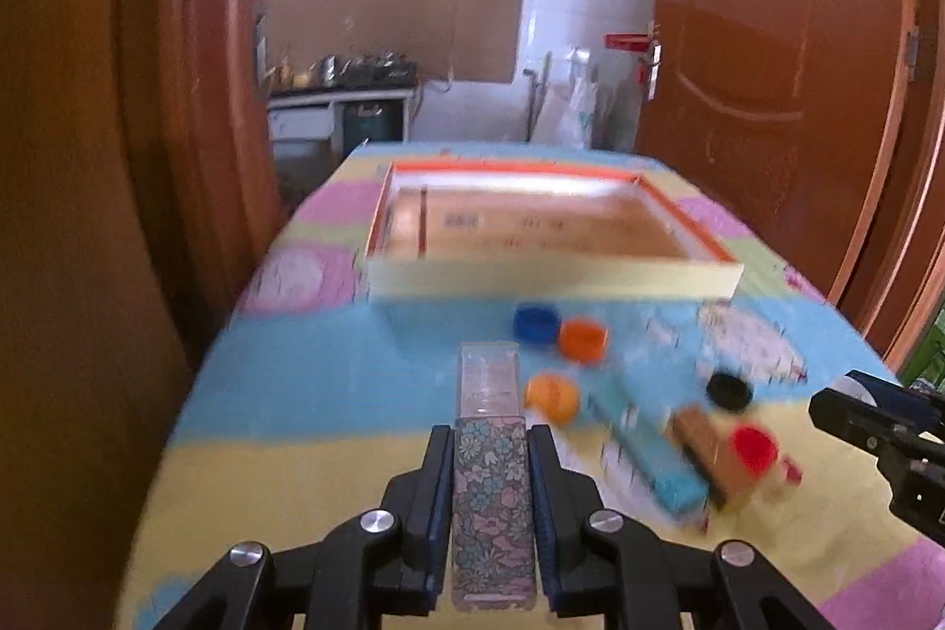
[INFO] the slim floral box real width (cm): 1.8
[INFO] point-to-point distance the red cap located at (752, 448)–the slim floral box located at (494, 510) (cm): 17.0
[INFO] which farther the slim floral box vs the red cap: red cap
